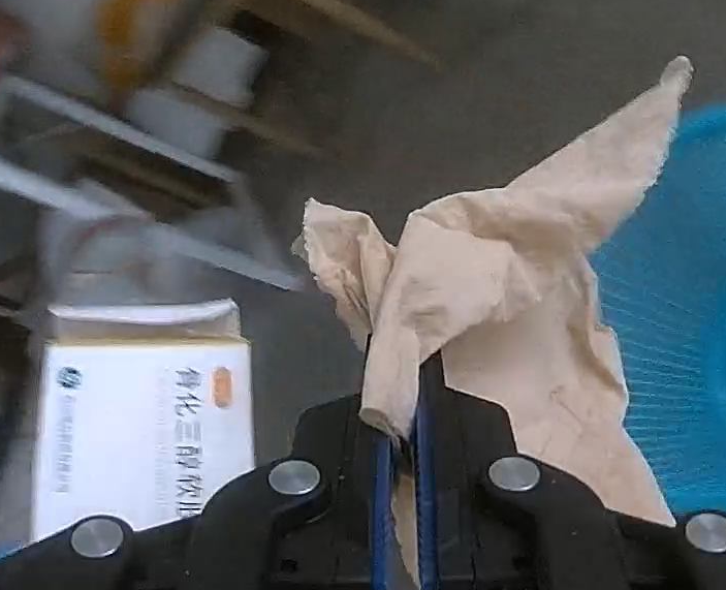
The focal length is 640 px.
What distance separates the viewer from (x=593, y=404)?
0.134m

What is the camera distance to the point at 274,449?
116.7cm

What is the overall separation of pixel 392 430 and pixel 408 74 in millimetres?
1095

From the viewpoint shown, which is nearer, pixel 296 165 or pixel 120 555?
pixel 120 555

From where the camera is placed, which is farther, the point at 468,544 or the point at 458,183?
the point at 458,183

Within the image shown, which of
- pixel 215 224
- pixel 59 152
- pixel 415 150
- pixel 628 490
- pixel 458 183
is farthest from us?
pixel 59 152

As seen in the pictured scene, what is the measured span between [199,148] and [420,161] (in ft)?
3.375

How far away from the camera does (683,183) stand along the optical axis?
404 millimetres

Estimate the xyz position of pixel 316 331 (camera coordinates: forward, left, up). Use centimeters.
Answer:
(114.9, 8.4, -6.6)

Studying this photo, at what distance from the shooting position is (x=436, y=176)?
95.7 centimetres

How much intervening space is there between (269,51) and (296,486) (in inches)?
73.10

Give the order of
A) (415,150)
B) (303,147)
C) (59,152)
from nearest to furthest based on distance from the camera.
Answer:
(415,150)
(303,147)
(59,152)

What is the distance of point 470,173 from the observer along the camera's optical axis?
89.1 centimetres

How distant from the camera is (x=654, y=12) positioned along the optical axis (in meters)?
0.664

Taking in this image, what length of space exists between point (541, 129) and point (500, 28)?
0.238 metres

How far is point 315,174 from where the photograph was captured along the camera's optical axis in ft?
4.307

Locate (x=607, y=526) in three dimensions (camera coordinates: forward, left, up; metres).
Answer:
(0.070, -0.029, -0.029)

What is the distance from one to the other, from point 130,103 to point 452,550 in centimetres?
191.1

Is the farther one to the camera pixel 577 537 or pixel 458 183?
pixel 458 183

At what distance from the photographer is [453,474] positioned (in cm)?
8.6

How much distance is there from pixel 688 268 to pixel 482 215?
41.1 cm

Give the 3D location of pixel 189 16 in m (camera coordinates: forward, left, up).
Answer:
(0.987, 0.305, 0.468)

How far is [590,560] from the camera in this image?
0.215ft
